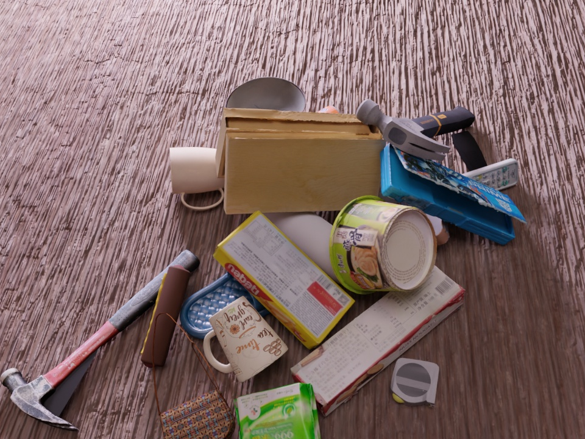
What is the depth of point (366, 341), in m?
0.788
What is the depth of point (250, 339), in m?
0.752
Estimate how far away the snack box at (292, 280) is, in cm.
81.9
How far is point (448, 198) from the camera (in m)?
0.831
